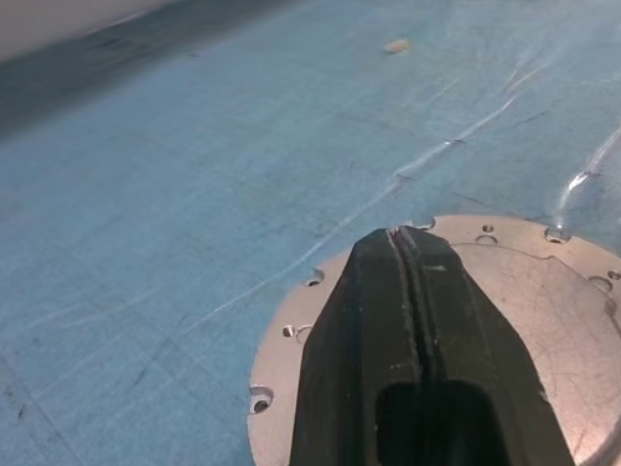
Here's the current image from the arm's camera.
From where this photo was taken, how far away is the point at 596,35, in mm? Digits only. 283
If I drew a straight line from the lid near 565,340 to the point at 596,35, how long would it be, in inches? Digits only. 10.4
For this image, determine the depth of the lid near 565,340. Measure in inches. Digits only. 3.9
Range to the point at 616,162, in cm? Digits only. 19.2
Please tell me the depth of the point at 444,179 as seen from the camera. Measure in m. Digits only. 0.206
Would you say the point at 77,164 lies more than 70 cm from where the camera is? no
